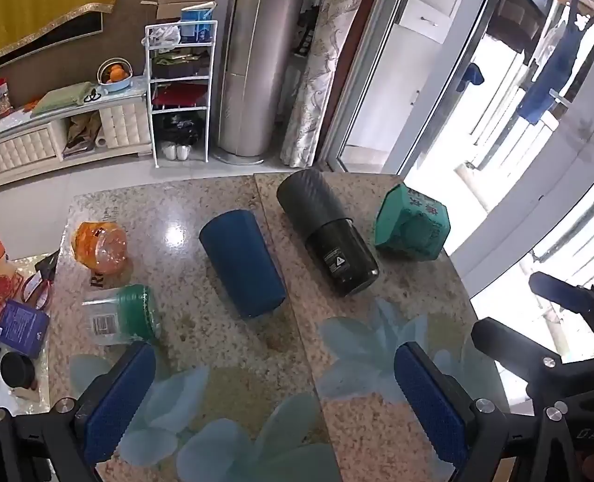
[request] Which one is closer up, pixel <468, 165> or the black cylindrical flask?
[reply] the black cylindrical flask
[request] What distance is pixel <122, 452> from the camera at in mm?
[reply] 203 millimeters
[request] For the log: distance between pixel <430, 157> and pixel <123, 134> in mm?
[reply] 2194 millimeters
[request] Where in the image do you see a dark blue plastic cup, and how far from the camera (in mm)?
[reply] <240, 264>, 313 millimeters
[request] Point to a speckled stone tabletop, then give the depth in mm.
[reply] <201, 339>, 310 millimeters
